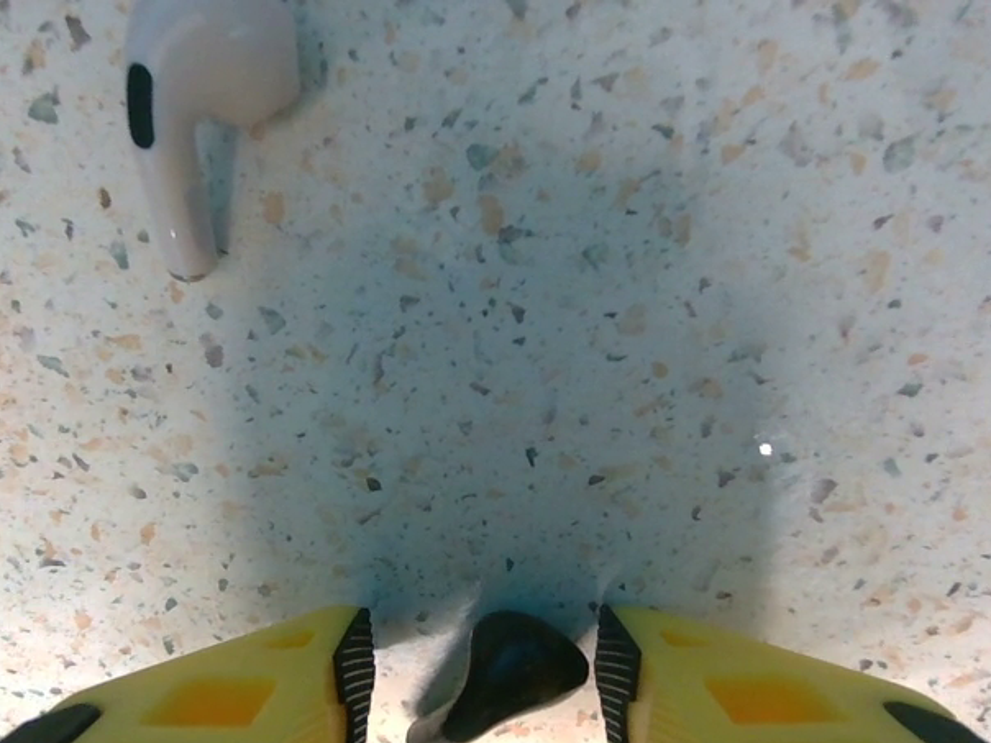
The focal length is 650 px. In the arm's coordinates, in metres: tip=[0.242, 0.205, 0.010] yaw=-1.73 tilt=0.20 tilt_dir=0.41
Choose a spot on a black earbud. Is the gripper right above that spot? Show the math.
Black earbud: at (509, 670)
Where the gripper would land: (484, 638)
Error right in the picture ≈ 0.004 m
Error up in the picture ≈ 0.001 m
Picture right, in the arm's axes = (cos(yaw), sin(yaw)) = (cos(-1.73), sin(-1.73)) = (-0.159, -0.987)
Picture up, in the arm's axes = (-sin(yaw), cos(yaw)) = (0.987, -0.159)
Move = error right * picture right + error up * picture up = 0.004 * (-0.159, -0.987) + 0.001 * (0.987, -0.159) = (0.000, -0.004) m
New position = tip + move = (0.242, 0.205) + (0.000, -0.004) = (0.242, 0.201) m
Length of the move = sqrt(0.000^2 + (-0.004)^2) = 0.004 m
Lined up (within 0.02 m)? 0.004 < 0.02, so yes
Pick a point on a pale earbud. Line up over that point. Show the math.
Pale earbud: at (194, 100)
Where the gripper would land: (484, 638)
Error right in the picture ≈ -0.028 m
Error up in the picture ≈ 0.071 m
Picture right, in the arm's axes = (cos(yaw), sin(yaw)) = (cos(-1.73), sin(-1.73)) = (-0.159, -0.987)
Picture up, in the arm's axes = (-sin(yaw), cos(yaw)) = (0.987, -0.159)
Move = error right * picture right + error up * picture up = -0.028 * (-0.159, -0.987) + 0.071 * (0.987, -0.159) = (0.075, 0.016) m
New position = tip + move = (0.242, 0.205) + (0.075, 0.016) = (0.317, 0.221) m
Length of the move = sqrt(0.075^2 + 0.016^2) = 0.077 m
Lined up to begin with (within 0.02 m)? 0.077 >= 0.02, so no
